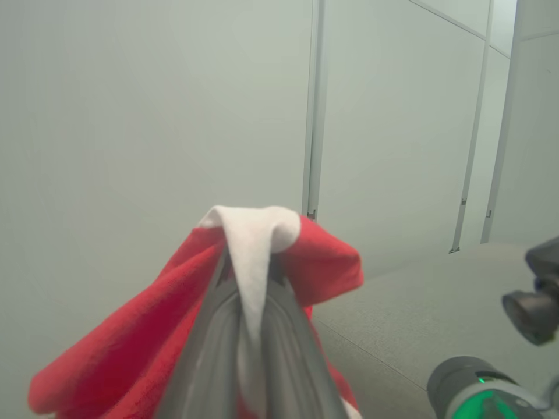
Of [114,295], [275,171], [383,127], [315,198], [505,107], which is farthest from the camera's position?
[505,107]

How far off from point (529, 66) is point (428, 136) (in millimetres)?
516

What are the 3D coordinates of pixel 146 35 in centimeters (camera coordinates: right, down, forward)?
(-27.6, -36.5, 57.2)

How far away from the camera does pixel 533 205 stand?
4.195ft

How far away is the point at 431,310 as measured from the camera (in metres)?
0.595

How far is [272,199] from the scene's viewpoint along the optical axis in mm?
857

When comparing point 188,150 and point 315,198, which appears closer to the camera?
point 188,150

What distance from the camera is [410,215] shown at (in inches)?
51.93

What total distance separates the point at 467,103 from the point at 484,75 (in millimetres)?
147

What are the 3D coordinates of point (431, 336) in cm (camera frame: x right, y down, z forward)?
(27.1, 22.8, 51.2)

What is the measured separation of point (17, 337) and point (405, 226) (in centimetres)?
138.1

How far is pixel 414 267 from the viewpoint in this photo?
0.839 meters

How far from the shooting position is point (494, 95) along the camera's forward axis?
1.480 metres

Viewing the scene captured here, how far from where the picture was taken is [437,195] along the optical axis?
4.700 ft

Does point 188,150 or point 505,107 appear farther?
point 505,107

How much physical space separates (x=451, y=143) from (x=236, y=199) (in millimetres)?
1169

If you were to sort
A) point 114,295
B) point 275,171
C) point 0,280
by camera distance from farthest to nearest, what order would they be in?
point 275,171 > point 114,295 > point 0,280

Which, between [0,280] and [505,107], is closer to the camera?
[0,280]

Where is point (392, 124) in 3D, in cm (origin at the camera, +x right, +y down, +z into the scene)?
(42.1, -31.8, 110.2)

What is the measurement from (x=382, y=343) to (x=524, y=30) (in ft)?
4.956

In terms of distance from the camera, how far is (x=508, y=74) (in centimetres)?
133.7

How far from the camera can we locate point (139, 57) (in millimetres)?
572

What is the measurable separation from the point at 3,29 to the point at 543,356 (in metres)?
1.055
